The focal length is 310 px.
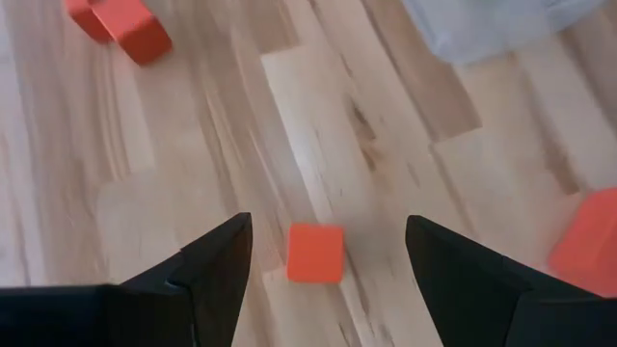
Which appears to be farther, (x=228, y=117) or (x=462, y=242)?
(x=228, y=117)

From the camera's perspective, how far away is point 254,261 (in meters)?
0.195

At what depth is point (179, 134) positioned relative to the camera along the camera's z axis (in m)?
0.213

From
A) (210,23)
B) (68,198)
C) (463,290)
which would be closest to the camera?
(463,290)

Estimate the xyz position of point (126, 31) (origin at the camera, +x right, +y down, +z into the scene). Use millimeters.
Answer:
(-117, -92, 196)

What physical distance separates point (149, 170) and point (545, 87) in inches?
11.32

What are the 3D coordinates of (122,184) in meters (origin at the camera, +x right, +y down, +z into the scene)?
(-0.123, 0.005, 0.204)

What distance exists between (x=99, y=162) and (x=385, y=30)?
0.224m

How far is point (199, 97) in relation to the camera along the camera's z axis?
0.219 metres

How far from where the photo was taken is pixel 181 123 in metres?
0.214

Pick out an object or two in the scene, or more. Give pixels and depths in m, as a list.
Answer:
- small red cube (315,253): 0.166 m

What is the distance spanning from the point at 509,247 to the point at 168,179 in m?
0.228

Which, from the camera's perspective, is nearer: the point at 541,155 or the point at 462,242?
the point at 462,242

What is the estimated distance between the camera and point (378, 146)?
21.5 centimetres

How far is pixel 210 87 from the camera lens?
0.221 m

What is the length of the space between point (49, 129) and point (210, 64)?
4.64 inches

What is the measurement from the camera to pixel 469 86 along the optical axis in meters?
0.227

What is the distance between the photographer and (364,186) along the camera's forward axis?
8.18 inches
